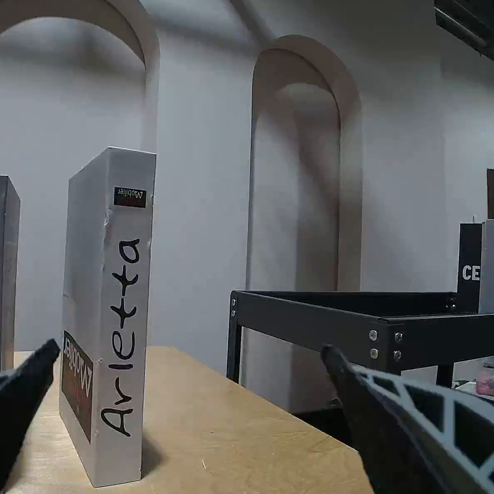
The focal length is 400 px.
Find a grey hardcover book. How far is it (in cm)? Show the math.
Pixel: (111, 193)
Edge pixels: (97, 486), (112, 148)
Apparent size = sqrt((112 - 97)^2 + (486 - 148)^2) = 338 px
Real size ≈ 26.9 cm
Depth = focal length * real size / apparent size = 400 * 26.9 / 338 = 31.8 cm
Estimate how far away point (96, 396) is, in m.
0.312
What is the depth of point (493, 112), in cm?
341.8
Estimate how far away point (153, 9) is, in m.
1.751
